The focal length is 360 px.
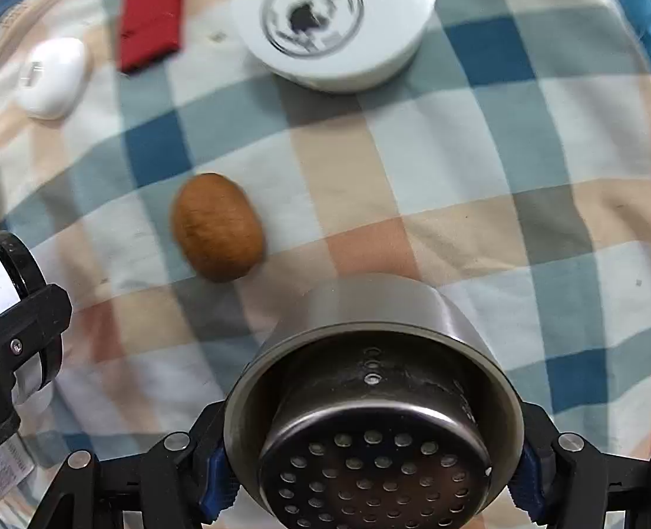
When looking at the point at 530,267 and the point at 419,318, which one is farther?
the point at 530,267

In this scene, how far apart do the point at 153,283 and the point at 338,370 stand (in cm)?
11.3

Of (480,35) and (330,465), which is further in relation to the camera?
(480,35)

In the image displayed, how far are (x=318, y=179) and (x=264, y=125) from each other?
3.2cm

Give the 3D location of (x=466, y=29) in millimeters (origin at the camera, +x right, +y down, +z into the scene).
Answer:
(51, -92, 111)

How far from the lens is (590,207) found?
111mm

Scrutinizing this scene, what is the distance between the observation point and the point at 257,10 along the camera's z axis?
0.331 ft

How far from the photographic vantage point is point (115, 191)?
15.2 centimetres

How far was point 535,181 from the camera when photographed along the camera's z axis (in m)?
0.116

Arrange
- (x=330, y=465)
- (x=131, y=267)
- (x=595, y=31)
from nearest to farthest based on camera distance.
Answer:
(x=330, y=465) < (x=595, y=31) < (x=131, y=267)

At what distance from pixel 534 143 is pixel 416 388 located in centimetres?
10.2

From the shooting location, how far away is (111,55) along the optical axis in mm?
143

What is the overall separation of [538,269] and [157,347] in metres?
0.172

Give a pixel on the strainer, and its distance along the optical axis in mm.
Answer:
(375, 403), 65 mm

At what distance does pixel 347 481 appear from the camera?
2.76 inches

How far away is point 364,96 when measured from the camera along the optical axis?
126mm

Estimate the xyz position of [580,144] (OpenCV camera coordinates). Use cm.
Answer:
(9.5, -4.7, 10.8)

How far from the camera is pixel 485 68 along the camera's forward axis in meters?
0.114
